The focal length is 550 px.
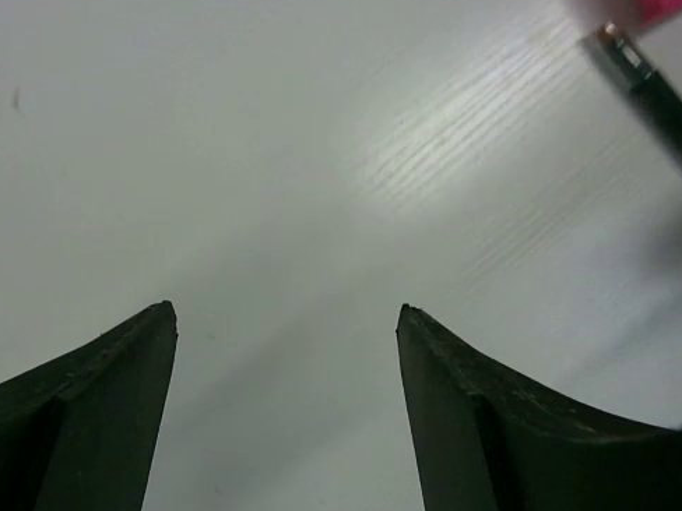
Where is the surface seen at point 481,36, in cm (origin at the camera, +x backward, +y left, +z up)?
(-30.4, -7.7, 12.1)

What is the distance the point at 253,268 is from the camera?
0.314 m

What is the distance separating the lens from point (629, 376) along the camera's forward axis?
319mm

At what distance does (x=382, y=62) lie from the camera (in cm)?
30.5

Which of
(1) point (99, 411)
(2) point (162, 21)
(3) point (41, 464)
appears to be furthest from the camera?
(2) point (162, 21)

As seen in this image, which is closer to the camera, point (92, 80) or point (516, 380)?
point (516, 380)

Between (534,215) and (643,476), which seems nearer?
(643,476)

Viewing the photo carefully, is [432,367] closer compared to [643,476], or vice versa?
[643,476]

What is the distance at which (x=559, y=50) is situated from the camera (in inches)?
11.99

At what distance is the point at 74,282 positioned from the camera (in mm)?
315

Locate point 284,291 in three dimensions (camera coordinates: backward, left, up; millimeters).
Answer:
(-315, 33, -20)

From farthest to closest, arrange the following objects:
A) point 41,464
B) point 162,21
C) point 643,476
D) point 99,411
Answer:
1. point 162,21
2. point 99,411
3. point 41,464
4. point 643,476

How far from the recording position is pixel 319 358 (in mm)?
318

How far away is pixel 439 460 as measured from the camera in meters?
0.104

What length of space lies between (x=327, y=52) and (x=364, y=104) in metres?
0.035

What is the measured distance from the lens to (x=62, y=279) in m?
0.315

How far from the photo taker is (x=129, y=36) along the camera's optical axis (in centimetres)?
30.4

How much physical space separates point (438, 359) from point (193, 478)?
26.9 centimetres

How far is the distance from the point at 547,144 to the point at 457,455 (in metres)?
0.256

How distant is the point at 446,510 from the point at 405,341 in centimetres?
4.7

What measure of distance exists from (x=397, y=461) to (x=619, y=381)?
0.134m

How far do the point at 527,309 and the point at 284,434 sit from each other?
15.8cm

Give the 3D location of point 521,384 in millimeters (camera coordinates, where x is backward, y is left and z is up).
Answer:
(-92, -30, -21)
